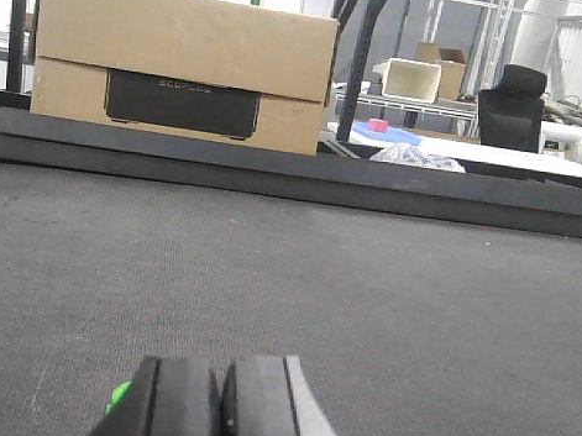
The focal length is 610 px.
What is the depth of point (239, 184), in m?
0.98
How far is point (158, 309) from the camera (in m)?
0.53
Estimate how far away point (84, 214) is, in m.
0.75
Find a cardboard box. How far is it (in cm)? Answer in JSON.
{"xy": [134, 56], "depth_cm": 93.7}
